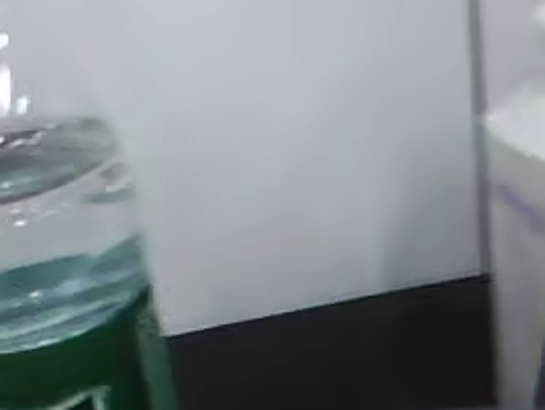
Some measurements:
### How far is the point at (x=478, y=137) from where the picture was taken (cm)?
37.1 cm

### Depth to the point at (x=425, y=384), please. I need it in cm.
31.8 cm

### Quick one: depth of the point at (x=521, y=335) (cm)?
27.5 cm

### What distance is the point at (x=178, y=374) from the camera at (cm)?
34.3 cm

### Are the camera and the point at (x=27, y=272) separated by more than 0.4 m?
no

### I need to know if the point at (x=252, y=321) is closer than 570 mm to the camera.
yes

